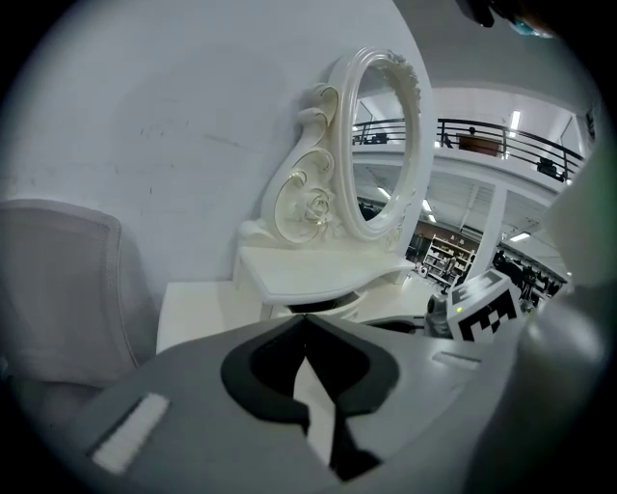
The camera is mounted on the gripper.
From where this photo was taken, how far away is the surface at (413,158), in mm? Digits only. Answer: 504
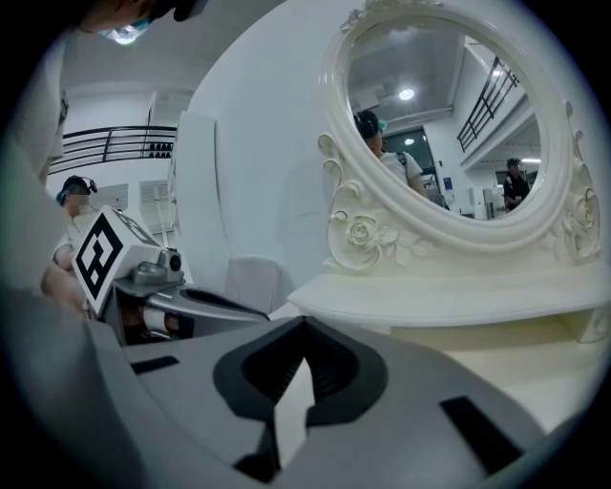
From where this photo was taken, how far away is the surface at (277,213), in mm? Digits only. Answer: 488
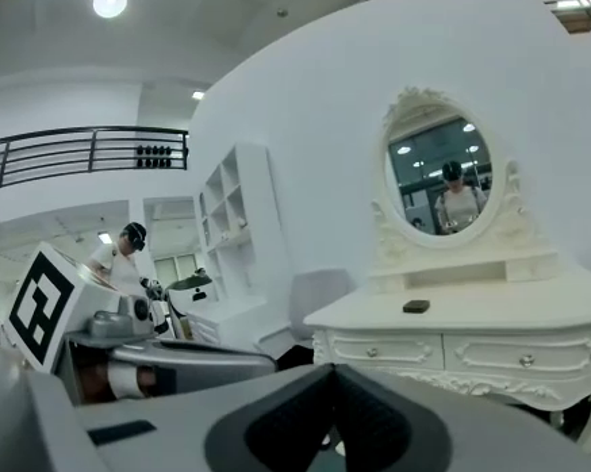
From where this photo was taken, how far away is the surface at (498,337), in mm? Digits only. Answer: 270
